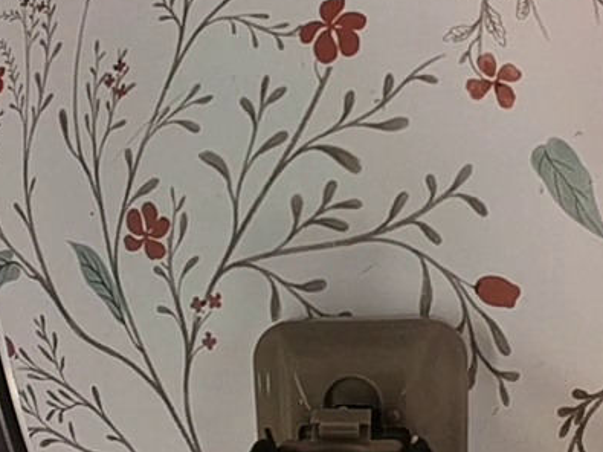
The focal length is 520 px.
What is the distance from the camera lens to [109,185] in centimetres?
14.9

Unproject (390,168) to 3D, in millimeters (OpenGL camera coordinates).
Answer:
(22, 14, -130)

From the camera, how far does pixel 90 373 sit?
0.479 feet

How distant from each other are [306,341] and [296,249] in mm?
29

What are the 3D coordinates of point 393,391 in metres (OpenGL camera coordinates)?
(0.019, -0.035, -0.105)

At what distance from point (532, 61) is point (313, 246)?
2.97 inches

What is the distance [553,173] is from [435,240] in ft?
0.114

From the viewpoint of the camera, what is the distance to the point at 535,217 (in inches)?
4.73

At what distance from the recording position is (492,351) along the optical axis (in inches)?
4.73

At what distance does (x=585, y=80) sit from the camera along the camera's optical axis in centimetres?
11.9

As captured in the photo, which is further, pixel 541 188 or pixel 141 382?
pixel 141 382

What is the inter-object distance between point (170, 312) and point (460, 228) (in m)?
0.081

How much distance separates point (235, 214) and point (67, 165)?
0.061 m

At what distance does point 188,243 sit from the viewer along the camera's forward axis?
5.56 inches

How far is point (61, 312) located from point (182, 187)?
0.057 meters

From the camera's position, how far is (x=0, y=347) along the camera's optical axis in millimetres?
176

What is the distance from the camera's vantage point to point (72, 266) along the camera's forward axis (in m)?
0.150

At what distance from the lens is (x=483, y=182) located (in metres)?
0.124

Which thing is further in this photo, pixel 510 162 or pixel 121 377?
pixel 121 377

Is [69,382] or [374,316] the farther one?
[69,382]

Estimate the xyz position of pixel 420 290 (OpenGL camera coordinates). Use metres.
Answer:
(0.029, -0.016, -0.126)
